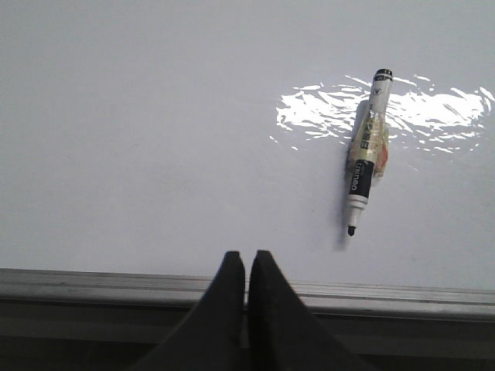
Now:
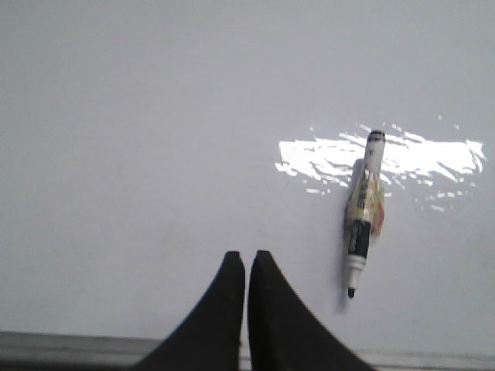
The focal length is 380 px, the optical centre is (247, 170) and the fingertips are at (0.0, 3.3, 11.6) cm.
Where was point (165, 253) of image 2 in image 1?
[162, 193]
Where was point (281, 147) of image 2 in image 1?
[281, 91]
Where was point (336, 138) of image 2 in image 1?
[339, 81]
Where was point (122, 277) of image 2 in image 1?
[120, 216]
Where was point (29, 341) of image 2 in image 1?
[27, 277]
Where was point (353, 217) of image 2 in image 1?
[355, 157]
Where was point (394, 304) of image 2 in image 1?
[394, 241]
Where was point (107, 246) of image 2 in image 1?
[102, 187]
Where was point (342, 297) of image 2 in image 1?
[342, 235]
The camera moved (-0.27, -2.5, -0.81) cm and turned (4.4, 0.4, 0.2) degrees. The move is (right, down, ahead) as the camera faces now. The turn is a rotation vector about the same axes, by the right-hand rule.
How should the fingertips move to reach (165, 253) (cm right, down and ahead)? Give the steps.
Same point in image 1: (162, 193)
Lens distortion: small
With the camera's turn undone = (162, 193) rotated by (-4.4, -0.4, -0.2) degrees = (159, 223)
Parallax in y = 223 - 253 = -30 px
Pixels from centre = 223 - 170 = 53 px
Depth = (focal length * move down - pixels from centre * move ahead) / parallax = (380 * (-2.5) - 53 * (-0.81)) / (-30) = (-950 - (-42.93)) / (-30) = -907.07 / (-30) = 30.2 cm
Right of the camera = (x - centre x) * depth / focal length = (165 - 247) * 30.2 / 380 = -6.5 cm
Down from the camera = (y - centre y) * depth / focal length = (253 - 170) * 30.2 / 380 = 6.6 cm
Offset = (right, down, depth) - fingertips = (-6.5, 6.6, 30.2) - (0.0, 3.3, 11.6) = (-6.5, 3.3, 18.6) cm
Would the fingertips close on that exact spot? no
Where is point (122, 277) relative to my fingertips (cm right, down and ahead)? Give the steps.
Same point in image 1: (120, 216)
Lens distortion: small
With the camera's turn undone = (120, 216) rotated by (-4.4, -0.4, -0.2) degrees = (116, 247)
Parallax in y = 247 - 277 = -30 px
Pixels from centre = 247 - 170 = 77 px
Depth = (focal length * move down - pixels from centre * move ahead) / parallax = (380 * (-2.5) - 77 * (-0.81)) / (-30) = (-950 - (-62.37)) / (-30) = -887.63 / (-30) = 29.6 cm
Right of the camera = (x - centre x) * depth / focal length = (122 - 247) * 29.6 / 380 = -9.7 cm
Down from the camera = (y - centre y) * depth / focal length = (277 - 170) * 29.6 / 380 = 8.3 cm
Offset = (right, down, depth) - fingertips = (-9.7, 8.3, 29.6) - (0.0, 3.3, 11.6) = (-9.7, 5.0, 18.0) cm
Would the fingertips close on that exact spot? no
